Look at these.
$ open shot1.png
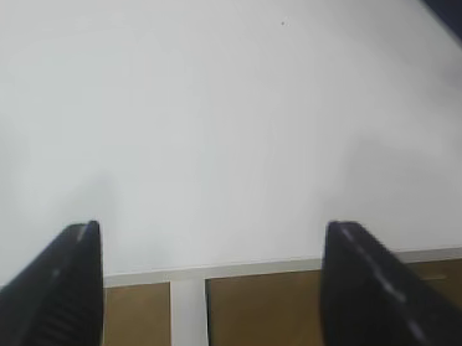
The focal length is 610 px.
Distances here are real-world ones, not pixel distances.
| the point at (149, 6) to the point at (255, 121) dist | 13.4 cm. |
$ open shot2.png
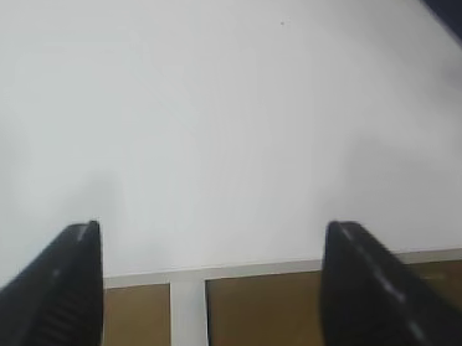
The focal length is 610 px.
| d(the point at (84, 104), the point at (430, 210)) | 23.3 cm. |
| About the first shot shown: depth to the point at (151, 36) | 44.5 cm. |
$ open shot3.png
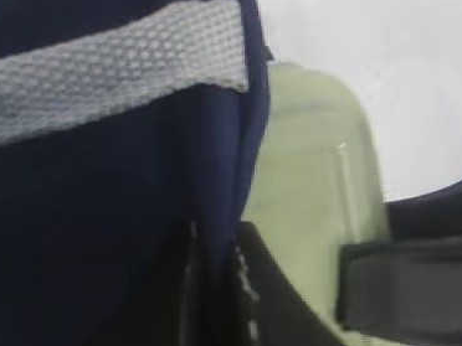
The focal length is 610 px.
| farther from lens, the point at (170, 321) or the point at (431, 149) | The point at (431, 149). |
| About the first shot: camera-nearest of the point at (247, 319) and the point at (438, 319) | The point at (438, 319). |
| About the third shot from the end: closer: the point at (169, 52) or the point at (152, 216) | The point at (152, 216). |
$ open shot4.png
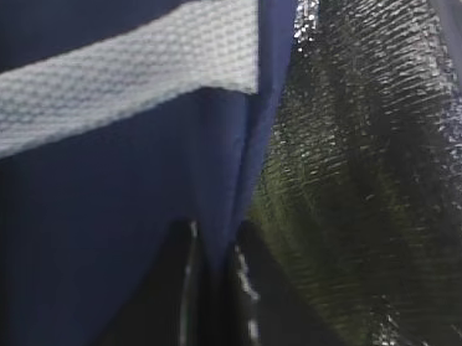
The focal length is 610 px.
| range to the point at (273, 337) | 8.2 cm. |
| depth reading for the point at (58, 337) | 13.7 cm. |
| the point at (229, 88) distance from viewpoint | 10.9 cm. |
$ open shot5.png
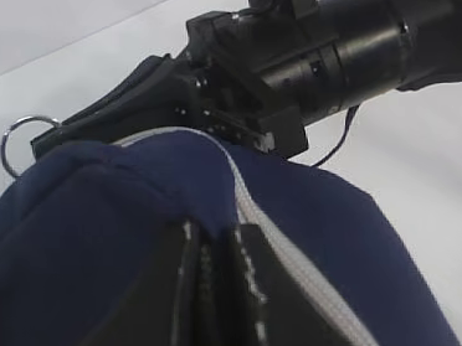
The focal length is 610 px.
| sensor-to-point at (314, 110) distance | 30.2 cm. |
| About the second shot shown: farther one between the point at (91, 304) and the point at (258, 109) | The point at (258, 109). |
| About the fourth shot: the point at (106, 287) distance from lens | 12.9 cm. |
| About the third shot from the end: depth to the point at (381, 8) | 67.0 cm. |
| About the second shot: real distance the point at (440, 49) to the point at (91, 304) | 37.5 cm. |
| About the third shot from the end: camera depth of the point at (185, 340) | 8.1 cm. |
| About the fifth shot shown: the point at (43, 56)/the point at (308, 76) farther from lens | The point at (43, 56). |
